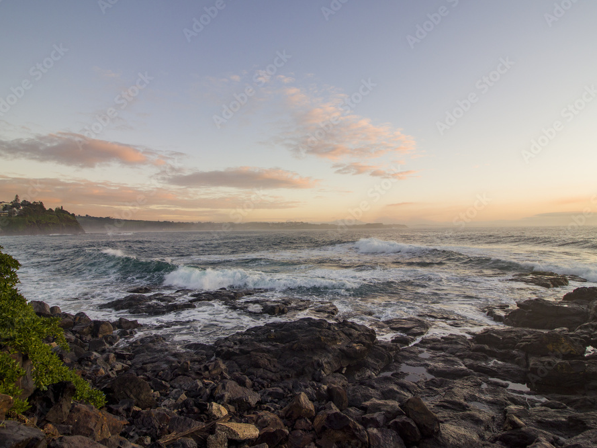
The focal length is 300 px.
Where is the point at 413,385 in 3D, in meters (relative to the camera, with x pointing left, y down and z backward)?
(-3.33, 4.70, -8.75)

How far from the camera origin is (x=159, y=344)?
1173cm

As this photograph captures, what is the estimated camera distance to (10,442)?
3.56 meters

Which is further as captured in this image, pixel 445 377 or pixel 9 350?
pixel 445 377

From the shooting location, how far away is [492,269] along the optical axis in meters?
30.5

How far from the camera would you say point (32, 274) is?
28.7m

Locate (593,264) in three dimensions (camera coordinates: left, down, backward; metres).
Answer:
(-28.22, 3.90, -29.25)

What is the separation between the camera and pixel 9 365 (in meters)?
4.88

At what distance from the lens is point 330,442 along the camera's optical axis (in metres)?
6.08

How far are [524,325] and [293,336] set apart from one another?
35.3ft

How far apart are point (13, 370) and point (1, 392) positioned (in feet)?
1.68

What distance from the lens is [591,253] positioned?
38.7 meters

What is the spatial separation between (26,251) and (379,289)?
192 ft

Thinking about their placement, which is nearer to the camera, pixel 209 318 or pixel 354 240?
pixel 209 318

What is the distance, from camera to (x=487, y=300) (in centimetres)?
1866

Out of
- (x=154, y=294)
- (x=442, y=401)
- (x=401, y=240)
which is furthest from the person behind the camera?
(x=401, y=240)

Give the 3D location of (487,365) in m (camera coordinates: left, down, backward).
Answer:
(-6.29, 4.71, -10.08)

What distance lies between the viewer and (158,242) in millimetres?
74489

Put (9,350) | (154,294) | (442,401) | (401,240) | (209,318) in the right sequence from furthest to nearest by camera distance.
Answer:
(401,240), (154,294), (209,318), (442,401), (9,350)

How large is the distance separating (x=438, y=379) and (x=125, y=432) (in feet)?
27.5

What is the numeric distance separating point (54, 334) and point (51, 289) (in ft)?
68.3

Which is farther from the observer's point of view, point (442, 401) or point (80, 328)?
point (80, 328)

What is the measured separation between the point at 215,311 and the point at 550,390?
14.5 meters
